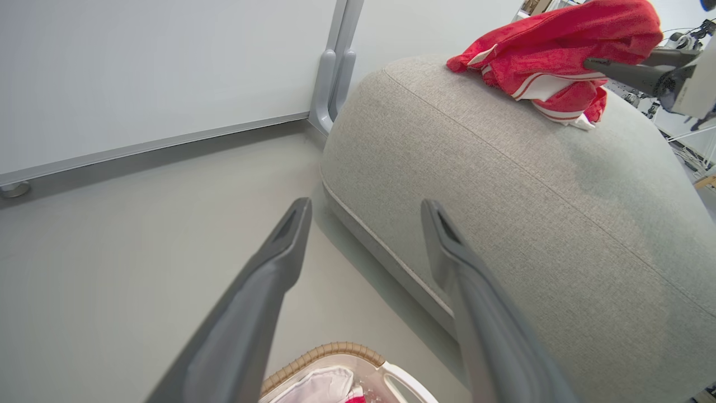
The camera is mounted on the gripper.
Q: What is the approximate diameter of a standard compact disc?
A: A standard compact disc is about 12 centimetres in diameter.
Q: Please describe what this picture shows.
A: Two dark gripper fingers point toward a light grey upholstered piece of furniture, on top of which another gripper is holding a red and white cloth, while part of a basket containing fabric is visible at the bottom.
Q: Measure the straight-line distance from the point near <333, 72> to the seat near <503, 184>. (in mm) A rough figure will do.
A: approx. 507mm
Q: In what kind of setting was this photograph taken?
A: It was taken indoors, in a space with a plain grey floor and white panels.
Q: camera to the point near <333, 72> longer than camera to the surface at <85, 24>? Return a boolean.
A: true
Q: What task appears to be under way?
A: Handling or collecting laundry
